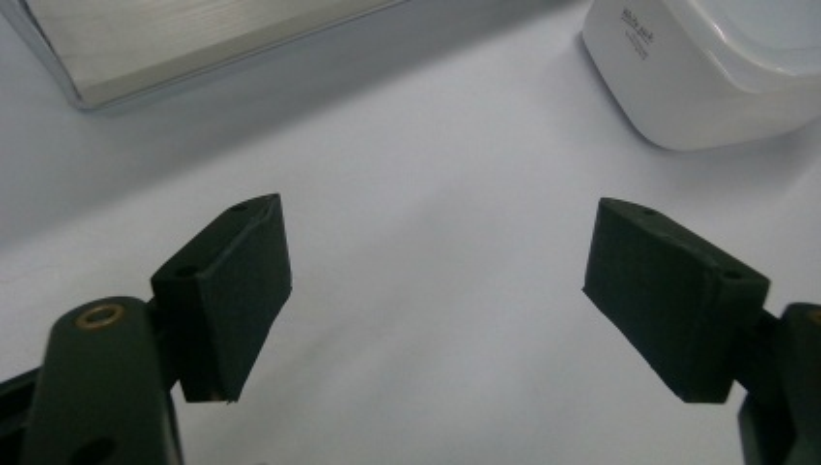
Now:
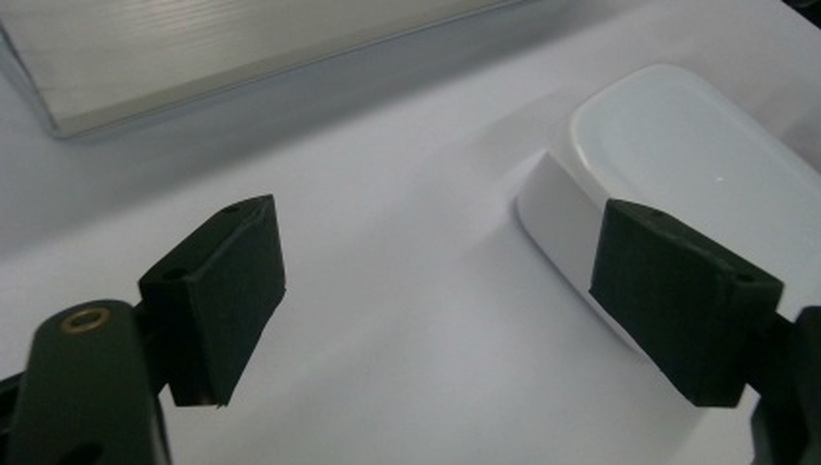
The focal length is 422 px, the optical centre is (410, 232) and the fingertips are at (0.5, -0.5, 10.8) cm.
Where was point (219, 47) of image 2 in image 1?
[244, 7]
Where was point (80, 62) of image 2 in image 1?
[100, 28]
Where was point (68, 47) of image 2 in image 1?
[87, 12]
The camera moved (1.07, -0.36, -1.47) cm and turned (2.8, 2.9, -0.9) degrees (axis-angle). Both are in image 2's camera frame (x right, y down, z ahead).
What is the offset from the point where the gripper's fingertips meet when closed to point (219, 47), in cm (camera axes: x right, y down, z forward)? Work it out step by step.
In image 1: (244, 7)
Lens distortion: small
Corrected for the turn = (244, 7) rotated by (-2.8, -2.9, 0.9) degrees = (227, 26)
Disparity in y = 26 - 47 = -21 px
Pixels from centre = 26 - 232 = -206 px
Depth = (focal length × move down - pixels from centre × move ahead) / disparity = (422 × (-0.36) - (-206) × (-1.47)) / (-21) = (-151.92 - 302.82) / (-21) = -454.74 / (-21) = 21.7 cm
Right of the camera = (x - centre x) × depth / focal length = (219 - 410) × 21.7 / 422 = -9.8 cm
Down from the camera = (y - centre y) × depth / focal length = (47 - 232) × 21.7 / 422 = -9.5 cm
From the fingertips = (right, down, depth) - fingertips = (-9.8, -9.5, 21.7) - (0.5, -0.5, 10.8) = (-10.3, -9.0, 10.9) cm
Between the fingers? no
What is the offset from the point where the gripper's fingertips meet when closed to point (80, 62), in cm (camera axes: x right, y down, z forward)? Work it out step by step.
In image 1: (100, 28)
Lens distortion: small
Corrected for the turn = (100, 28) rotated by (-2.8, -2.9, 0.9) degrees = (77, 40)
Disparity in y = 40 - 62 = -22 px
Pixels from centre = 40 - 232 = -192 px
Depth = (focal length × move down - pixels from centre × move ahead) / disparity = (422 × (-0.36) - (-192) × (-1.47)) / (-22) = (-151.92 - 282.24) / (-22) = -434.16 / (-22) = 19.7 cm
Right of the camera ≈ -15.6 cm
Down from the camera ≈ -8.0 cm
From the fingertips = (right, down, depth) - fingertips = (-15.6, -8.0, 19.7) - (0.5, -0.5, 10.8) = (-16.1, -7.5, 8.9) cm
Between the fingers? no
